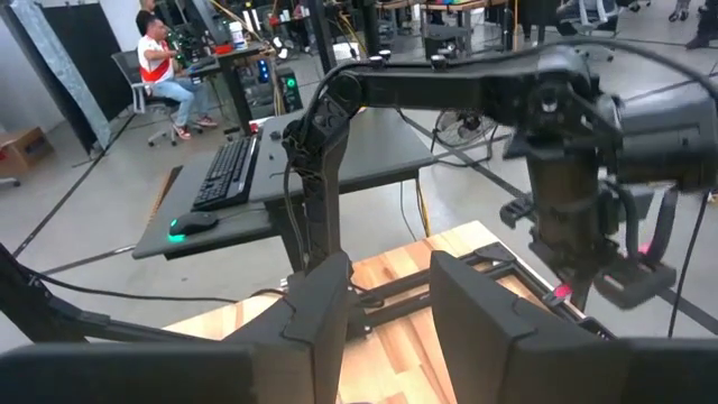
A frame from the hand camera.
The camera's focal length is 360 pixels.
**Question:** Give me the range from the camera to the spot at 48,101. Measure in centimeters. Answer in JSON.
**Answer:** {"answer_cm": 537.8}

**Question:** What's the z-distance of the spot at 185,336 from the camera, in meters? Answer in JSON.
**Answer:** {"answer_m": 0.559}

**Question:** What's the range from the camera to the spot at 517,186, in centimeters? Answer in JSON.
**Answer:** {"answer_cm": 256.9}

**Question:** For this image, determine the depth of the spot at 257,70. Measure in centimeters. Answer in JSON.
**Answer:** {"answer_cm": 422.9}

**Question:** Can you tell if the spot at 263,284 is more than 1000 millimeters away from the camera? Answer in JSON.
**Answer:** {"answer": true}

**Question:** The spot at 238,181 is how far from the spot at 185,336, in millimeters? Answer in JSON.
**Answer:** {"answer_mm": 582}

